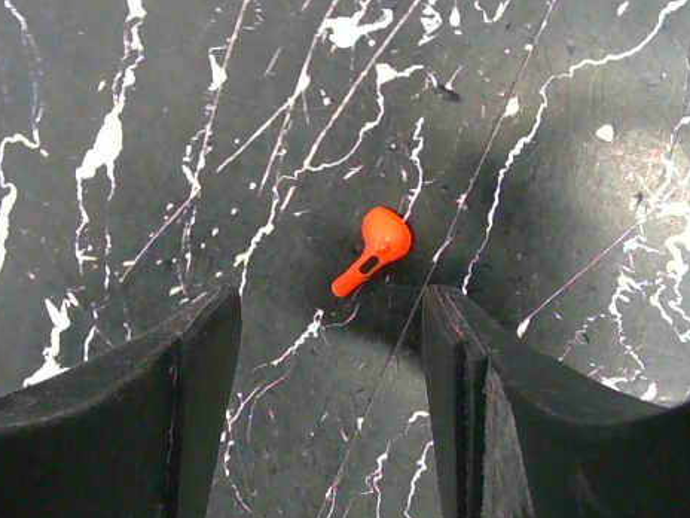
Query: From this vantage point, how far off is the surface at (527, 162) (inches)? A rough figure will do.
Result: 7in
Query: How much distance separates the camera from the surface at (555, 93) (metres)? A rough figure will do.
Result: 0.16m
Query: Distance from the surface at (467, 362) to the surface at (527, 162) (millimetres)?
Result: 92mm
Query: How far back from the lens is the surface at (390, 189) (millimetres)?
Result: 182mm
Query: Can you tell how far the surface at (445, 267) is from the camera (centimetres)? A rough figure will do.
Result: 18cm
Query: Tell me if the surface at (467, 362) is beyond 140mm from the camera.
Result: no
